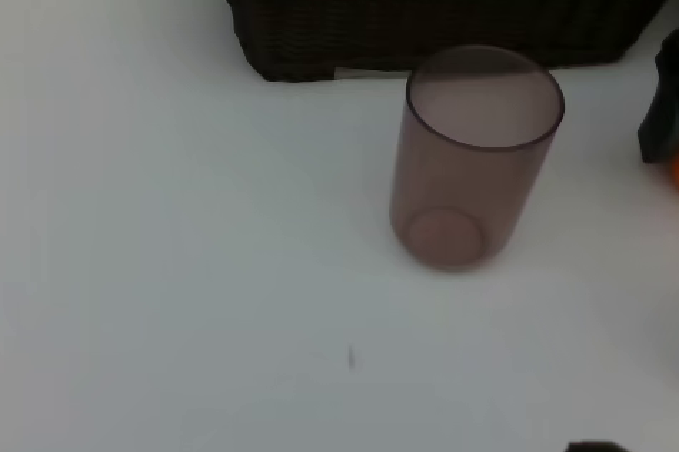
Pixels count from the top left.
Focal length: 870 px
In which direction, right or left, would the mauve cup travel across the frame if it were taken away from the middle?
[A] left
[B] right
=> [B] right
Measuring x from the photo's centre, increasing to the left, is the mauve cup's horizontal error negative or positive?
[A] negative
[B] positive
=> [A] negative
